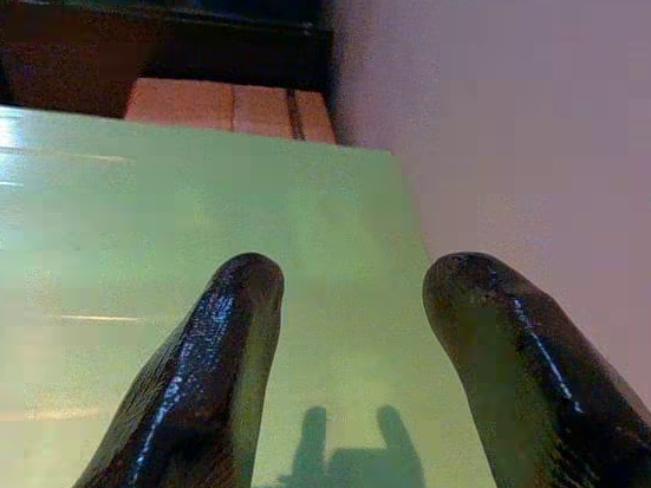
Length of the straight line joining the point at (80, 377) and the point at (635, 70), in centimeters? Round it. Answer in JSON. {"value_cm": 35}
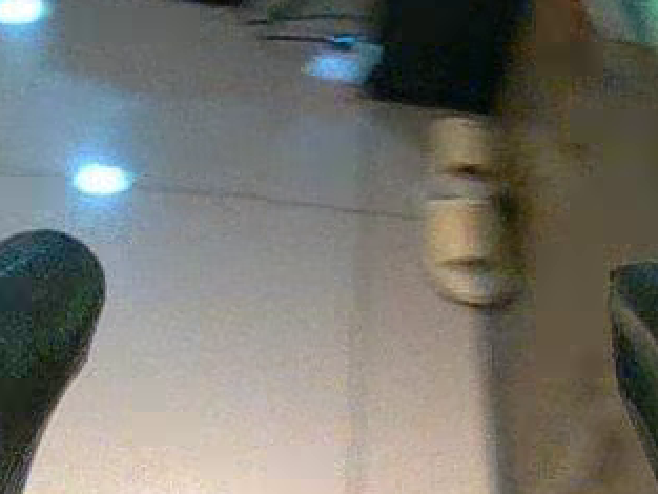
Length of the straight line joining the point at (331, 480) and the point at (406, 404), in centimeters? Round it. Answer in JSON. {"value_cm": 13}
